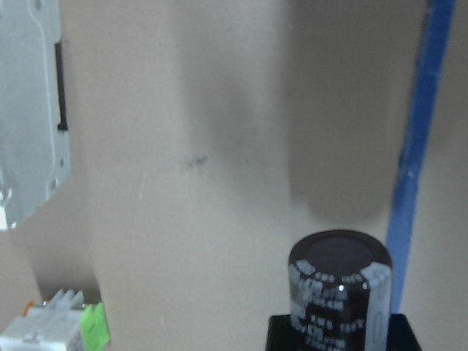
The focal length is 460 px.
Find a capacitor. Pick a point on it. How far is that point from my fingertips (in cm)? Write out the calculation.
Where the fingertips would meet: at (336, 343), depth ≈ 16.0 cm
Capacitor: at (341, 273), depth ≈ 12.9 cm
Forward = object depth - fingertip depth = 12.9 - 16.0 = -3.1 cm
Right of the fingertips ≈ -0.1 cm
Down from the fingertips ≈ -3.1 cm
Distance = √(forward² + right² + down²) = √((-3.1)² + (-0.1)² + (-3.1)²) = 4.4 cm
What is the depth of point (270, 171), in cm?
18.2
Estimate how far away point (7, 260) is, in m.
0.213
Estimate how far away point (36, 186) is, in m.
0.166
